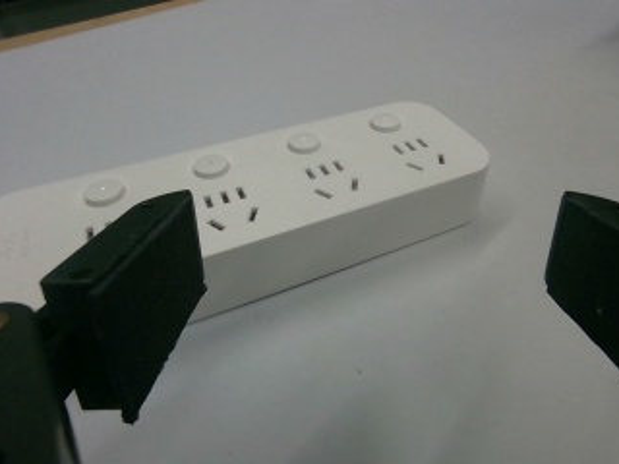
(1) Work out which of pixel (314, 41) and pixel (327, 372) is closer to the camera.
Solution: pixel (327, 372)
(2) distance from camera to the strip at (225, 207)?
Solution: 16.2 cm
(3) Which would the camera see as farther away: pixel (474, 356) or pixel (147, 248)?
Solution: pixel (474, 356)
